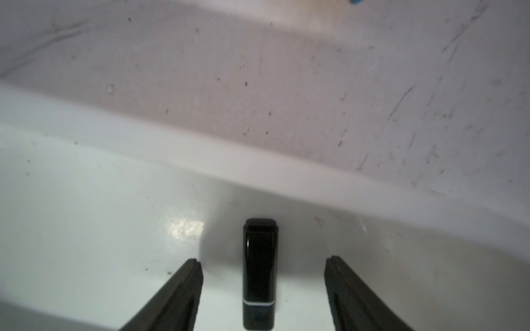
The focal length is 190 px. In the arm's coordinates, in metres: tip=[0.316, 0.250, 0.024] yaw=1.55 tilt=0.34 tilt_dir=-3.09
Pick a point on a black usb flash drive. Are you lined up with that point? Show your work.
Black usb flash drive: pixel (259, 272)
Where the gripper would land: (263, 268)
Error right in the image: about -0.002 m
Error up in the image: about -0.002 m
Image right, in the arm's axes = (cos(yaw), sin(yaw)) = (cos(1.55), sin(1.55)) = (0.021, 1.000)
Image up, in the arm's axes = (-sin(yaw), cos(yaw)) = (-1.000, 0.021)
Move = error right * image right + error up * image up = -0.002 * (0.021, 1.000) + (-0.002) * (-1.000, 0.021) = (0.002, -0.002) m
New position = tip + move = (0.316, 0.250) + (0.002, -0.002) = (0.318, 0.248) m
Length of the move = sqrt(0.002^2 + (-0.002)^2) = 0.003 m
Lined up (within 0.02 m)? 0.003 < 0.02, so yes
